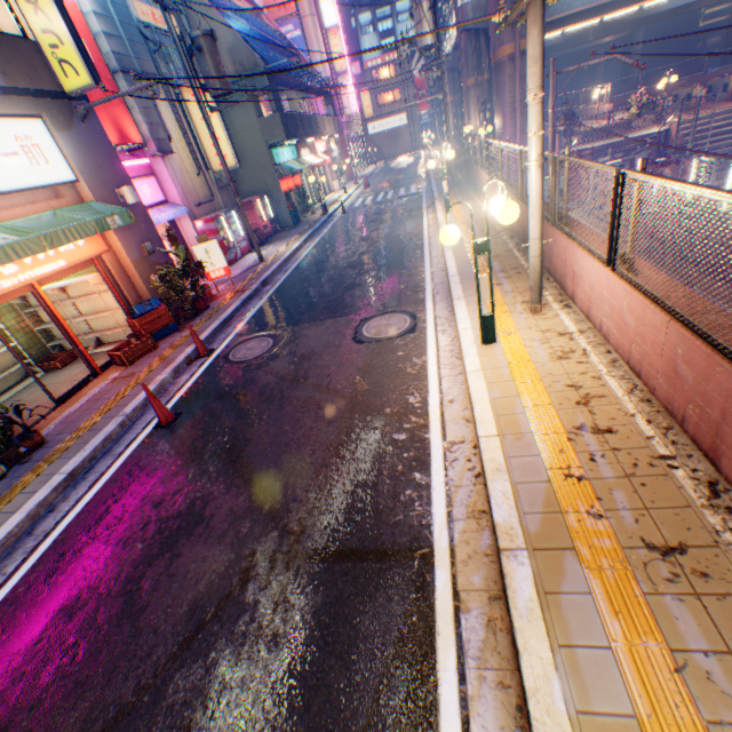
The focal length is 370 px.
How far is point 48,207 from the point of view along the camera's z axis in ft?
26.8

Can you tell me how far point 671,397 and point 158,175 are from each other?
57.3 ft

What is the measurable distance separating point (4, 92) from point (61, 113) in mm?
1178

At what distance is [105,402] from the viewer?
24.9ft

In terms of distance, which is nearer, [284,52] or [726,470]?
[726,470]

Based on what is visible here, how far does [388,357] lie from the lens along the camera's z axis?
6.78 meters

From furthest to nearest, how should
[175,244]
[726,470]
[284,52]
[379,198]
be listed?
[284,52]
[379,198]
[175,244]
[726,470]

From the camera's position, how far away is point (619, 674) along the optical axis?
2.34 m

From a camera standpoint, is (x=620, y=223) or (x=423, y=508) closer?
(x=423, y=508)

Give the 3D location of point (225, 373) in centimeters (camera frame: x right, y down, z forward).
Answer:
(-301, 16, 785)

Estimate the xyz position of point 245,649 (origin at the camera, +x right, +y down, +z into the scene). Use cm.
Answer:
(-105, 247, 319)

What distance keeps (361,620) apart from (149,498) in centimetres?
360

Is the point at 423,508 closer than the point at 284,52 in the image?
Yes

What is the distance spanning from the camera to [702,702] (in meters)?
2.15

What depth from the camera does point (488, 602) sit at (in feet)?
9.94

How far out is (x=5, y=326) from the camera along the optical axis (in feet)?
31.8

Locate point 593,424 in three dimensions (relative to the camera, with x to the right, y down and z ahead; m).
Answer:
(2.52, 0.65, 4.06)

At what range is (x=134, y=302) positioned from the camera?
1006cm

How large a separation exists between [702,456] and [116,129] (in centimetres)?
1644

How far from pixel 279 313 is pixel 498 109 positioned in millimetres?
16239

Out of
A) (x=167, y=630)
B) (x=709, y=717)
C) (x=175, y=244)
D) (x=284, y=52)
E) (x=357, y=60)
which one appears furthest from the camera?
(x=357, y=60)

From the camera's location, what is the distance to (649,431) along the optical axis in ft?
12.5

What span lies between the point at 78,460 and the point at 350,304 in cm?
635
